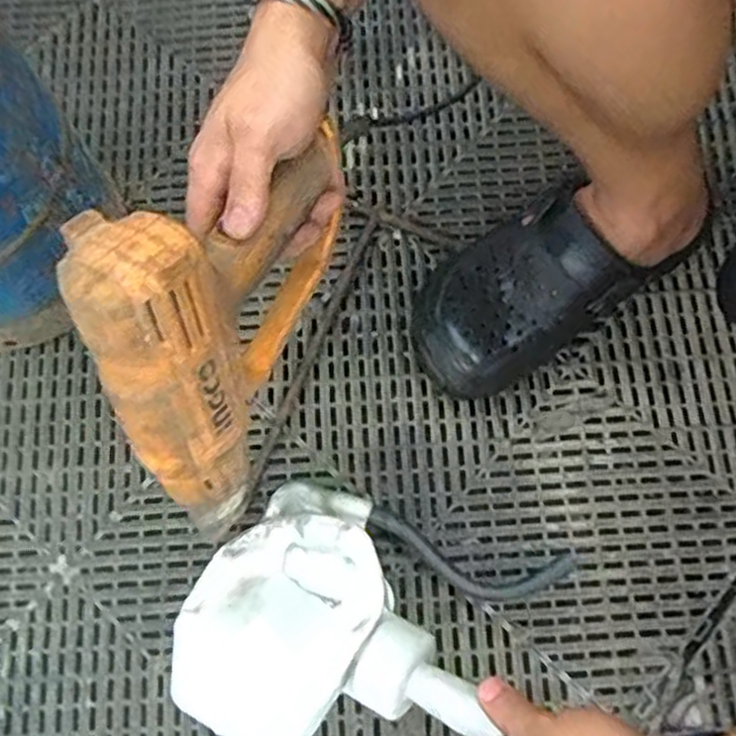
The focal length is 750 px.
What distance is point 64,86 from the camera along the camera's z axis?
0.743 metres

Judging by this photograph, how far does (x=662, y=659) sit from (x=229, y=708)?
1.069 feet

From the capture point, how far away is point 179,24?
0.750 meters

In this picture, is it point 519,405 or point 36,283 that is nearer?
point 36,283

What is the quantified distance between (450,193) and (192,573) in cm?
40.2

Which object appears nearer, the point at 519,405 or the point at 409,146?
the point at 519,405

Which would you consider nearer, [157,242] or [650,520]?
[157,242]

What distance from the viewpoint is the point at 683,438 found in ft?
2.028

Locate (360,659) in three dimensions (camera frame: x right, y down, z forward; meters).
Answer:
(-0.005, 0.190, 0.487)

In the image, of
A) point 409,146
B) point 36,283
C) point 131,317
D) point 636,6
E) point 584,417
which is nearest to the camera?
point 636,6

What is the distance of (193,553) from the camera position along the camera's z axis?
0.601 metres

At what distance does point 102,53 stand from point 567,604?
2.204 feet

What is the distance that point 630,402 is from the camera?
0.628 m

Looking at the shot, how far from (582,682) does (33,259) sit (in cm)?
51.6

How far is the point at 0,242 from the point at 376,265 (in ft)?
1.004

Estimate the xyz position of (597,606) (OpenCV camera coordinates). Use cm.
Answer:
(17.9, 18.6, 58.1)

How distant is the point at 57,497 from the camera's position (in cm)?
61.8

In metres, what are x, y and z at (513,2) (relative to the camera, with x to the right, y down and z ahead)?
(0.058, -0.145, 0.297)

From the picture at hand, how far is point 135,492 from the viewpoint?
619mm

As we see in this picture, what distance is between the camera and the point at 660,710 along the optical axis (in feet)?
1.860

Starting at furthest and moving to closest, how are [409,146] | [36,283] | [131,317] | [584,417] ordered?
[409,146] → [584,417] → [36,283] → [131,317]

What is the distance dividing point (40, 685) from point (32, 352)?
27.2cm

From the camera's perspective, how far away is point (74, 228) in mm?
375
